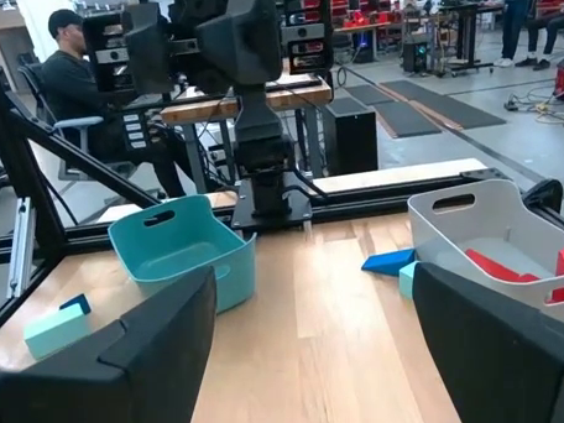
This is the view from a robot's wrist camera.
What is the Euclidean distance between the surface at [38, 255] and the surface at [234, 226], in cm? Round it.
32

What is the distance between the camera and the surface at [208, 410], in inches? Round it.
14

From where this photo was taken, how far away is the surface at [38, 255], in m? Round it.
0.64

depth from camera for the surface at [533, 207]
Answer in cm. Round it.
55

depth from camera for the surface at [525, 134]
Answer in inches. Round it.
125

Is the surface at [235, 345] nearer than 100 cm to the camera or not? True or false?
true

